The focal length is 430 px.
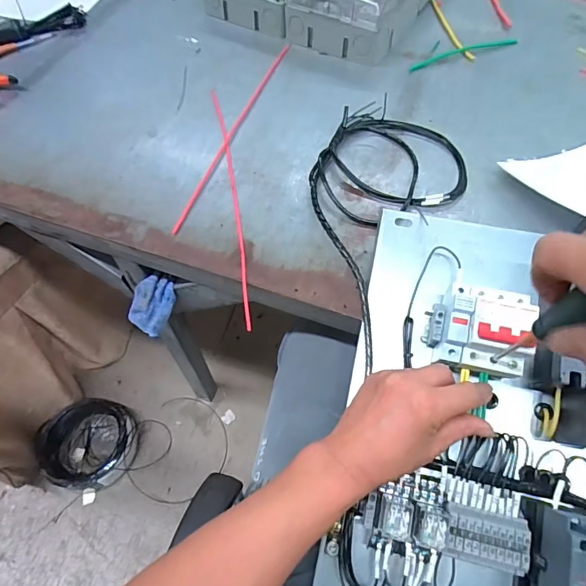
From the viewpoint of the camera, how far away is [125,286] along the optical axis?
2.096 ft

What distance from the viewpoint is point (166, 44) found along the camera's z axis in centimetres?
76.9

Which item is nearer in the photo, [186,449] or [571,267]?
[571,267]

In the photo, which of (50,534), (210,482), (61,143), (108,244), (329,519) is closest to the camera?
(329,519)

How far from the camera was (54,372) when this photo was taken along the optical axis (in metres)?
0.933

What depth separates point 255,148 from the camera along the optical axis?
615mm

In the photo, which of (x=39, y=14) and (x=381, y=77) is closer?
(x=381, y=77)

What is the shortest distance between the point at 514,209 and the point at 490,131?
151mm

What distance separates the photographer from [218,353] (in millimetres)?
1128

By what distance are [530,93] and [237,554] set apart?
0.742 meters

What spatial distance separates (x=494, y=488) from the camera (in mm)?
382

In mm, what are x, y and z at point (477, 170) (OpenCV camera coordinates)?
(252, -167, 591)

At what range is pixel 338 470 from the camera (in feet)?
1.150

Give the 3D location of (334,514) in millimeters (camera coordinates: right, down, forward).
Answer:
(33, 175, 342)

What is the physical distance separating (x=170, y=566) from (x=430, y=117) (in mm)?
648

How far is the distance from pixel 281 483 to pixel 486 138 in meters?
0.546

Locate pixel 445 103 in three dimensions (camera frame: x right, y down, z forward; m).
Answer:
(0.237, -0.293, 0.670)

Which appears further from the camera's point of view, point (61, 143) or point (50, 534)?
point (50, 534)

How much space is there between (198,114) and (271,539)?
580mm

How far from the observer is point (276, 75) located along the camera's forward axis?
28.16 inches

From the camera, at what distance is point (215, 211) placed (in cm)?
55.9

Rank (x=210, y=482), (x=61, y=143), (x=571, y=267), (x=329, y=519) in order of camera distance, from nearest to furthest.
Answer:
(x=571, y=267), (x=329, y=519), (x=210, y=482), (x=61, y=143)

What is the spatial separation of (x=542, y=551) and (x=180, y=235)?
18.77 inches
